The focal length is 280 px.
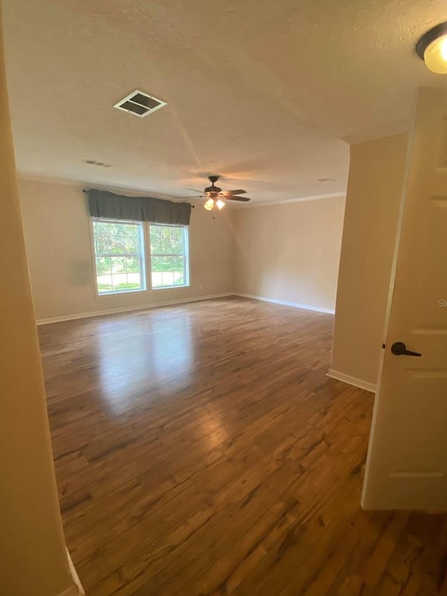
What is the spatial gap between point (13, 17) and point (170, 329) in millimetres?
3857

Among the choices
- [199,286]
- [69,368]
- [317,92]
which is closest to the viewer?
[317,92]

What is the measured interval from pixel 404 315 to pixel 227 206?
21.1ft

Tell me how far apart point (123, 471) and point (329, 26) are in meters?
2.67

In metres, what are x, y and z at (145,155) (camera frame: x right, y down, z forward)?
(-0.91, -1.66, 3.29)

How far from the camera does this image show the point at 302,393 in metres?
2.70

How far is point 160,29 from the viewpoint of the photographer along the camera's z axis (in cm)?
134

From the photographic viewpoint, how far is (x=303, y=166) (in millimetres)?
3643

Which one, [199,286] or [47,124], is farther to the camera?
[199,286]

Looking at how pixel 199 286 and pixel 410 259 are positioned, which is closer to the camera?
pixel 410 259

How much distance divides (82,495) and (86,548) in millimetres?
332

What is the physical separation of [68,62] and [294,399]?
9.67 feet

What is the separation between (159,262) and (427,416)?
575 cm

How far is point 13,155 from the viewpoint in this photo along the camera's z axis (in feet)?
2.70

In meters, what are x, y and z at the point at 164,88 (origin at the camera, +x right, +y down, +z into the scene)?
(-0.39, -1.36, 1.83)

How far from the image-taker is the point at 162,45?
145 centimetres

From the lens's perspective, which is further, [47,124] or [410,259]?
[47,124]

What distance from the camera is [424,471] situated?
151 cm

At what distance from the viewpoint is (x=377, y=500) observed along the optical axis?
5.00 ft

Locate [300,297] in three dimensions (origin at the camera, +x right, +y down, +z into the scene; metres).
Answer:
(1.82, -0.01, 6.54)

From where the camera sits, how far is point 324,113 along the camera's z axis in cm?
217

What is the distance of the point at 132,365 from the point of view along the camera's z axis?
10.9ft

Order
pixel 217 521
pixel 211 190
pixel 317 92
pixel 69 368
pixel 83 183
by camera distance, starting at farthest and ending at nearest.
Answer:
1. pixel 83 183
2. pixel 211 190
3. pixel 69 368
4. pixel 317 92
5. pixel 217 521
